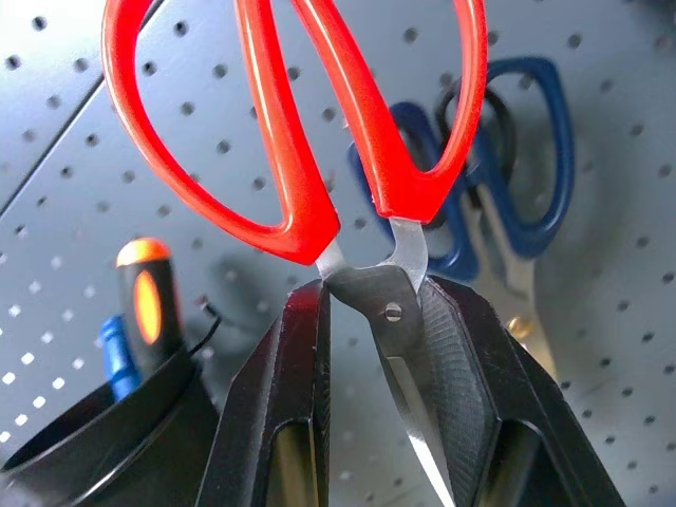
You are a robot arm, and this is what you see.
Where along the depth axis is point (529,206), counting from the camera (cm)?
20.0 centimetres

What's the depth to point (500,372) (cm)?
6.7 centimetres

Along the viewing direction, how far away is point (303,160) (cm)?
9.6 centimetres

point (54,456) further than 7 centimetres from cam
yes

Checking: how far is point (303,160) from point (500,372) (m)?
0.061 metres

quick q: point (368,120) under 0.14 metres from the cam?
yes

